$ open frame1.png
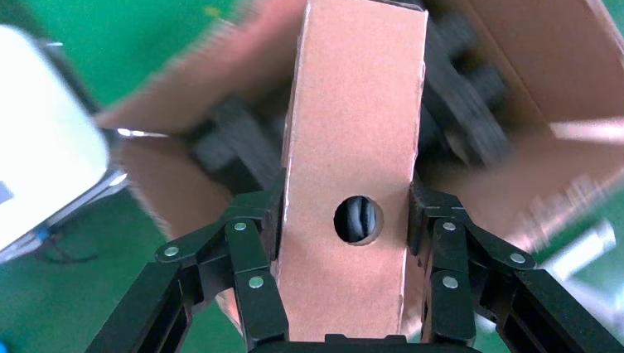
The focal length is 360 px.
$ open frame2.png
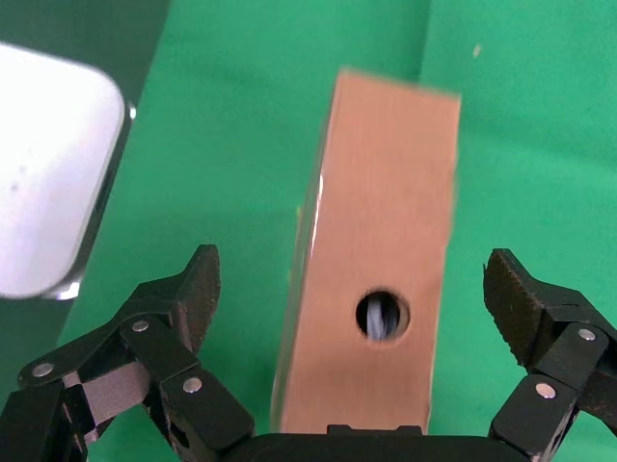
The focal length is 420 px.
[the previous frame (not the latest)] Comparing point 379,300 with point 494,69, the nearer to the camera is point 379,300.
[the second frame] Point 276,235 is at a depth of 36.8 cm.
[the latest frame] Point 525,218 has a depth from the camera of 37.0 cm.
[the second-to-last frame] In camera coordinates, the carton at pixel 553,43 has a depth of 33.4 cm.
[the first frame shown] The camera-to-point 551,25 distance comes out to 32.3 cm.
